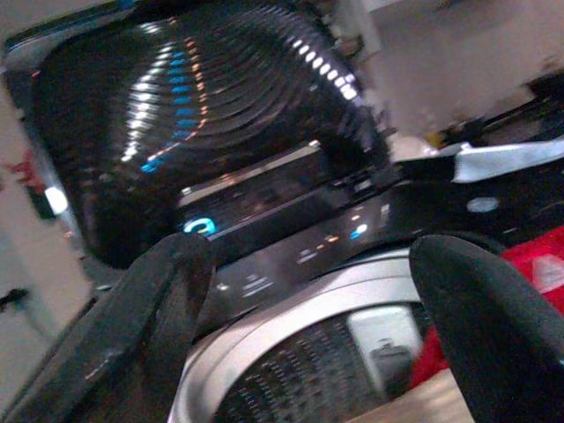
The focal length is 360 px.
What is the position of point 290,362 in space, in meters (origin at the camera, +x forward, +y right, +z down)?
(0.605, 0.007, 0.257)

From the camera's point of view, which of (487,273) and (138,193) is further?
(138,193)

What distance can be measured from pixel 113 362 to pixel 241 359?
51.2 centimetres

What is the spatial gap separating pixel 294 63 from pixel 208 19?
126 millimetres

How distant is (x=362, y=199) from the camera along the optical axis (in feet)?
1.705

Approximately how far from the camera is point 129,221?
0.423 metres

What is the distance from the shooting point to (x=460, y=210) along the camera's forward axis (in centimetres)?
40.8

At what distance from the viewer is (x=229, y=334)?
1.681 feet

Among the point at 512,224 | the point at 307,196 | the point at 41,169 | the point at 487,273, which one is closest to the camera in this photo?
the point at 487,273

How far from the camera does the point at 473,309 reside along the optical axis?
0.074m

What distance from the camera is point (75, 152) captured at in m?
0.412

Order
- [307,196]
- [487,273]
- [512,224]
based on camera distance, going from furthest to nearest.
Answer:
[307,196], [512,224], [487,273]

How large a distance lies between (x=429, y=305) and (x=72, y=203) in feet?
1.387

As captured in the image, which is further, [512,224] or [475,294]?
[512,224]

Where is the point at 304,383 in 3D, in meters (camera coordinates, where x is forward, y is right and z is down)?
(0.609, 0.031, 0.295)

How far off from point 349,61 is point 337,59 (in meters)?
0.032

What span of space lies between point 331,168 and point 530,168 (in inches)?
9.59

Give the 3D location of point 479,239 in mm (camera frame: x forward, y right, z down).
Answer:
(386, 210, 30)

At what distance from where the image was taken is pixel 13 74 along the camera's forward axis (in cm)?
41.4

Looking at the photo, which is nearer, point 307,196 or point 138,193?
point 138,193

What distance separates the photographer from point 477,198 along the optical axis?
38.0cm

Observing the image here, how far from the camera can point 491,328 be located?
6.8 cm
